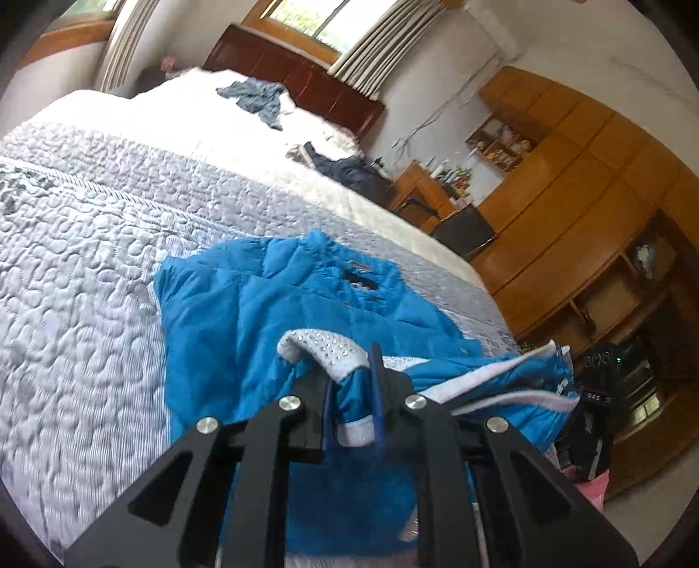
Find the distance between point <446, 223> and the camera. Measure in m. around 2.125m
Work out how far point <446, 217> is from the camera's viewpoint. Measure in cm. around 227.3cm
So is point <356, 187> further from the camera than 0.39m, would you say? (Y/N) Y
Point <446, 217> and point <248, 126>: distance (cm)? around 179.1cm
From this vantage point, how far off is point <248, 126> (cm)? around 135.7cm
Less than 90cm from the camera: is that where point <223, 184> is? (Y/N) Y
